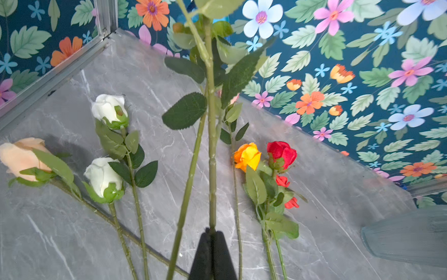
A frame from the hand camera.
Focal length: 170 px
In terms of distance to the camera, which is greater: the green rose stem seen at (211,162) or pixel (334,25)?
pixel (334,25)

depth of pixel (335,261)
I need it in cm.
around 38 centimetres

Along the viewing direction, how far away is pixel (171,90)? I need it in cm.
around 41 centimetres

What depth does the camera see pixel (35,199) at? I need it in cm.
around 21 centimetres

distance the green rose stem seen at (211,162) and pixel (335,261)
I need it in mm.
around 434 millimetres

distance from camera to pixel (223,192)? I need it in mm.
around 337 millimetres

